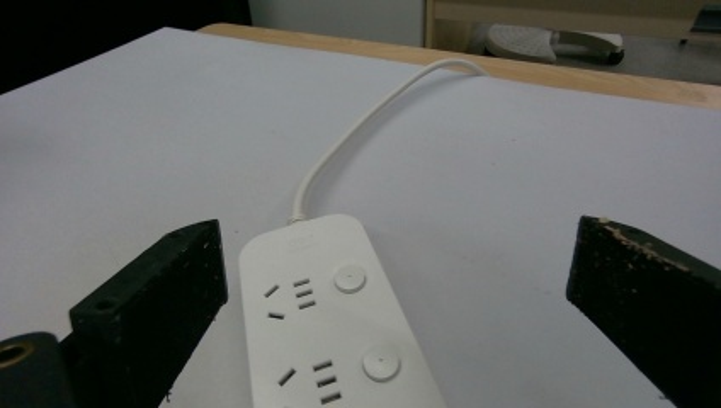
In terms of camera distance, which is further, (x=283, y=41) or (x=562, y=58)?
(x=562, y=58)

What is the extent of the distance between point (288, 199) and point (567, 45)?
6.342 ft

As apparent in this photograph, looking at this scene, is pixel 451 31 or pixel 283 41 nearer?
pixel 283 41

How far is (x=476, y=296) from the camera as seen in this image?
19.4 cm

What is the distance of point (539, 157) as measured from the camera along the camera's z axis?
274 mm

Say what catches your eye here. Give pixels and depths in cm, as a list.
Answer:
- power strip (340, 323): 15.6 cm

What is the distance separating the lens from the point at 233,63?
45.5cm

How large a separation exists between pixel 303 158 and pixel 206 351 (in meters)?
0.16

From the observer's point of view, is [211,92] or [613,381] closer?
[613,381]

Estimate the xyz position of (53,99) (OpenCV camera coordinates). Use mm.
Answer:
(-352, -120, 422)

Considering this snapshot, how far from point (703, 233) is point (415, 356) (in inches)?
7.72

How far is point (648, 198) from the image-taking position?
237 mm

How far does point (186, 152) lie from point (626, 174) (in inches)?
13.41

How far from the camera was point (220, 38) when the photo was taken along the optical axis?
0.53 metres

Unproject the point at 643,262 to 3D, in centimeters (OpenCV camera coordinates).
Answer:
(5.5, 1.1, 7.1)

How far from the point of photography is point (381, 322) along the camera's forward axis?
0.16 meters

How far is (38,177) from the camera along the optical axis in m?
0.31

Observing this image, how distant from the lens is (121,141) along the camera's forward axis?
33.9cm
